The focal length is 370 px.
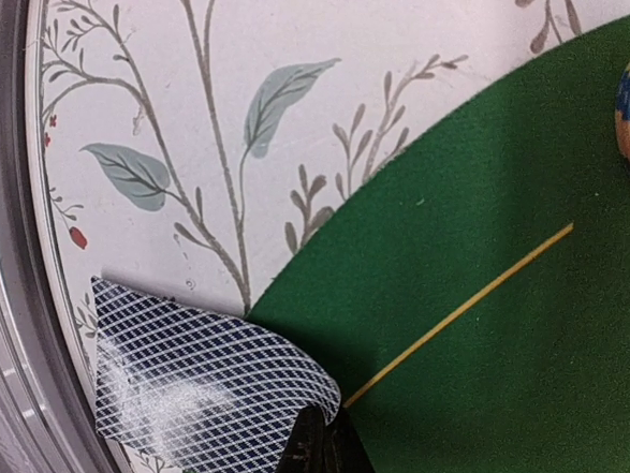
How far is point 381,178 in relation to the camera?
0.247ft

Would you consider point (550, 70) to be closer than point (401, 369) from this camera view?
Yes

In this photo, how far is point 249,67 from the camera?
0.250 ft

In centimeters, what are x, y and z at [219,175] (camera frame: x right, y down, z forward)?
(-2.3, -1.5, 8.5)

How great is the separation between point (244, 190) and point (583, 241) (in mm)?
81

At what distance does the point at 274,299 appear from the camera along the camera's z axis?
3.48 inches

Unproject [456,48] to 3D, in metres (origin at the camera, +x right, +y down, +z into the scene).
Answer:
(0.030, -0.039, 0.066)

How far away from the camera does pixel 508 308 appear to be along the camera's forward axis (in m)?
0.077

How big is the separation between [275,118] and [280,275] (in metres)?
0.036

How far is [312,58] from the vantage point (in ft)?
0.240

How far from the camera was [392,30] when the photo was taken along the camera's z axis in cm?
6.8

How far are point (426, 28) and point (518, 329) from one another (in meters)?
0.073

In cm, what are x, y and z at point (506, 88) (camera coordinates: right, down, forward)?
(4.0, -3.1, 6.5)

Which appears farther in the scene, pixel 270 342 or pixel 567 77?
pixel 270 342

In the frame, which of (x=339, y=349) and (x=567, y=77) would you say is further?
(x=339, y=349)

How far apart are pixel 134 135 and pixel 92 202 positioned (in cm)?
2.6

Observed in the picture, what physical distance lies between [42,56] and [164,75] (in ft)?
0.181

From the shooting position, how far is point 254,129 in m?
0.080

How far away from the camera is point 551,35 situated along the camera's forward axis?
0.060 m

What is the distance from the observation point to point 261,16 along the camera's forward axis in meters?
0.073

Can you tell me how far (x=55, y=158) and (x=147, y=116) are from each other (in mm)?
41
